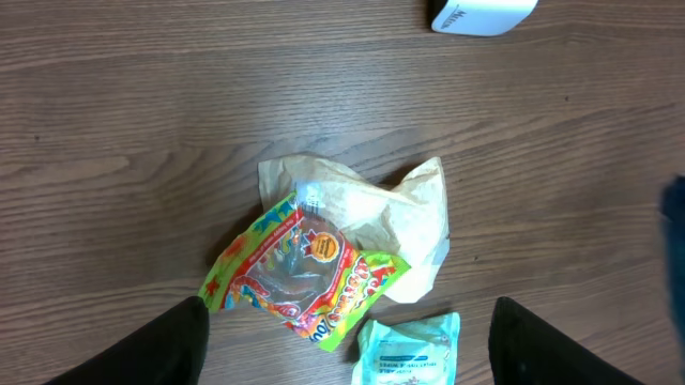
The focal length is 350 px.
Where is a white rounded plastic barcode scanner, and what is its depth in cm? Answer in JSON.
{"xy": [478, 17], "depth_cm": 33.3}
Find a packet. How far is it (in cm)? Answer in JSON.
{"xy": [408, 351], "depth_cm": 35.4}
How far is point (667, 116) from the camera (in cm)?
43.5
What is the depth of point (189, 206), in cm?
33.5
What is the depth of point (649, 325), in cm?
46.4
